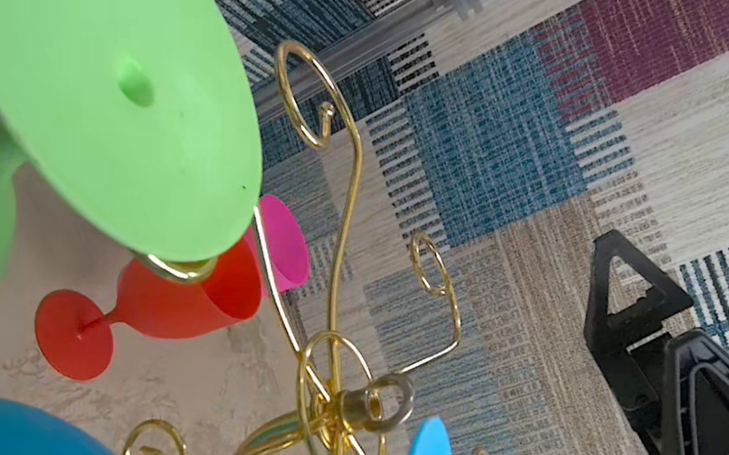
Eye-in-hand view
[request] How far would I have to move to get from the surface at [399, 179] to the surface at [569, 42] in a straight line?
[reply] 27.9 cm
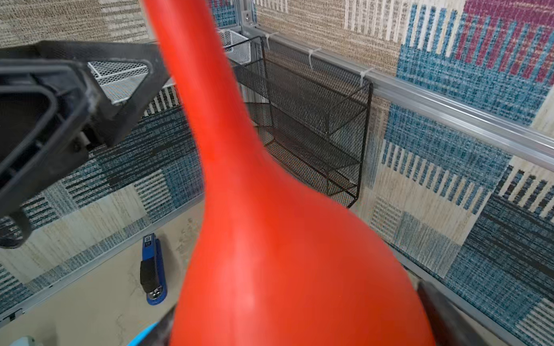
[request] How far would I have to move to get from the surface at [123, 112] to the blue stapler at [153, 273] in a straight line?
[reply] 49.8 cm
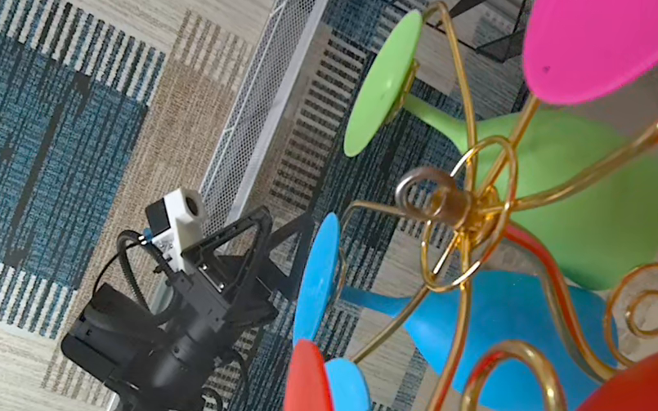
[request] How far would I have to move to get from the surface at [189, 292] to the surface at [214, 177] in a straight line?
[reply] 31.1 cm
